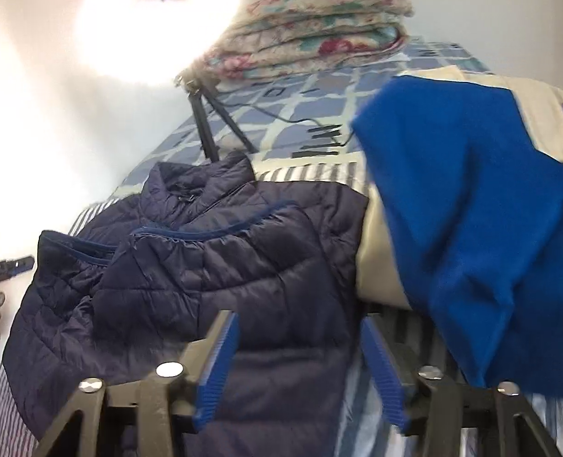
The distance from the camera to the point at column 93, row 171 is 60 cm.
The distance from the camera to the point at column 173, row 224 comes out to 37 cm.
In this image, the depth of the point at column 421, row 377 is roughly 7 cm.
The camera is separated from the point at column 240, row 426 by 15 cm.
